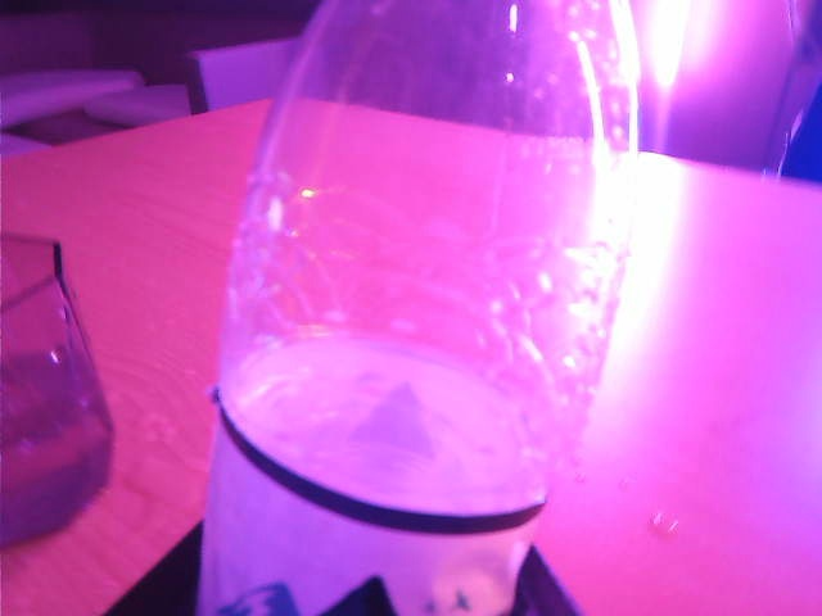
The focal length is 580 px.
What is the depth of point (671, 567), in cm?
22.0
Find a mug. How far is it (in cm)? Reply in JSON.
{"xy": [39, 398], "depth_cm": 20.3}
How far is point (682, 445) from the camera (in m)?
0.276
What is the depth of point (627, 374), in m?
0.323
